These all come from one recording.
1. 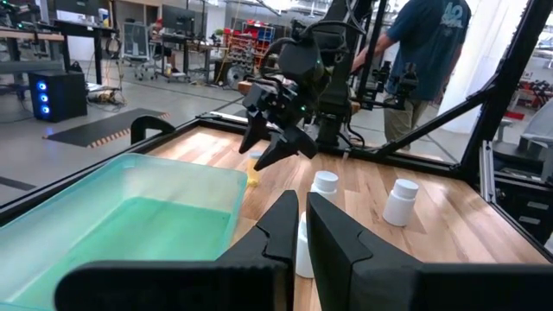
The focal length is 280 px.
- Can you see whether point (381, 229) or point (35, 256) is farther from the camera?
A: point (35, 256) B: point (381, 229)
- B: point (381, 229)
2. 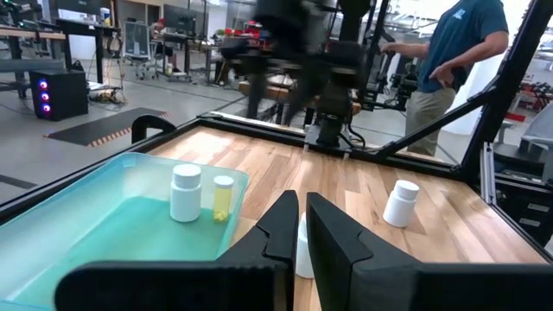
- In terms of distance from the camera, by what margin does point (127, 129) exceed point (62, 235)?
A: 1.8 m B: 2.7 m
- B: 2.7 m
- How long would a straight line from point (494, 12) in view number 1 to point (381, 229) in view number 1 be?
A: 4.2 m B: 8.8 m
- A: 4.2 m
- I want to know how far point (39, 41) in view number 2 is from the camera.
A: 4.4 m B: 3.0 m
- B: 3.0 m
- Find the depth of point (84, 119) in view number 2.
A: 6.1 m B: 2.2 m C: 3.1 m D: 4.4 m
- C: 3.1 m
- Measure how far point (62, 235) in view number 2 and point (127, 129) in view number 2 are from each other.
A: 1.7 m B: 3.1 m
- B: 3.1 m
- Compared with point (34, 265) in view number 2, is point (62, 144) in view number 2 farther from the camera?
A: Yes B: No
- A: Yes
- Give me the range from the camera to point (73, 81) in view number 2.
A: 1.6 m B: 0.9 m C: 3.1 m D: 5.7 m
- C: 3.1 m
